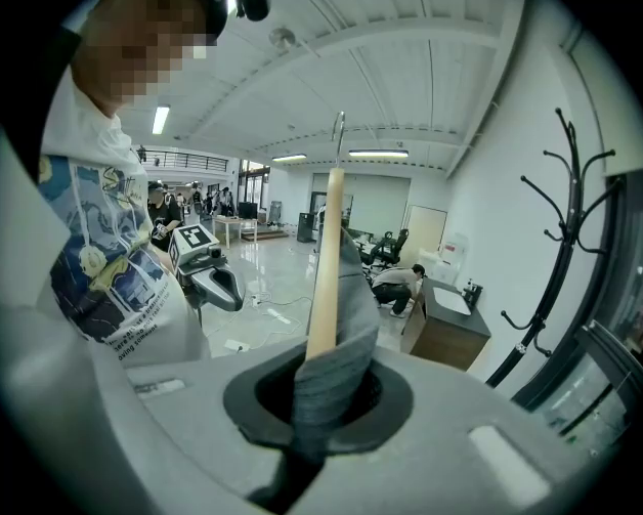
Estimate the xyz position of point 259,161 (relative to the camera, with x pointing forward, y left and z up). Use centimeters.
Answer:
(444.2, 206.2, 318.4)

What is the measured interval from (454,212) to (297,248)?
13.167 ft

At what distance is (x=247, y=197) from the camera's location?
18.979 ft

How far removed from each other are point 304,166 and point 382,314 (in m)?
5.411

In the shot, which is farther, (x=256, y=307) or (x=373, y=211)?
(x=373, y=211)

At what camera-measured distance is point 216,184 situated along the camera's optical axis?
5357mm

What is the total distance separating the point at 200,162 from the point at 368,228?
6887mm

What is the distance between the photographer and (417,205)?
373.5 centimetres

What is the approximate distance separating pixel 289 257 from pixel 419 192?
391.0cm

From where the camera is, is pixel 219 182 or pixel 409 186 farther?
pixel 219 182

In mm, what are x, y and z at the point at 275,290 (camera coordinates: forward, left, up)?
(2243, 684, -492)

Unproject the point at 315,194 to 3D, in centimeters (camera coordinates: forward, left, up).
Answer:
(520.3, 20.3, 223.8)

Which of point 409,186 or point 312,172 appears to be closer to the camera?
point 409,186

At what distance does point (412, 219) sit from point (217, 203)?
694.9 cm

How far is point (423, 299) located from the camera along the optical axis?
3.602 feet

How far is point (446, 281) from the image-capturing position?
168.0 centimetres

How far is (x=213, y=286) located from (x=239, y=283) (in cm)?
4.5

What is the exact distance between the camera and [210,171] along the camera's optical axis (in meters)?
4.931

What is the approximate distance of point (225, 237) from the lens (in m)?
3.879

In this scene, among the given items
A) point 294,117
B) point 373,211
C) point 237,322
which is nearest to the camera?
point 237,322

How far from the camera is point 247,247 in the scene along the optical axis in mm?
3995

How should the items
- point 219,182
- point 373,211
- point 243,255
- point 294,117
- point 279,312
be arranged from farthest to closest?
point 219,182 → point 373,211 → point 243,255 → point 294,117 → point 279,312

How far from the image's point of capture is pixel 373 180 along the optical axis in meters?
4.312
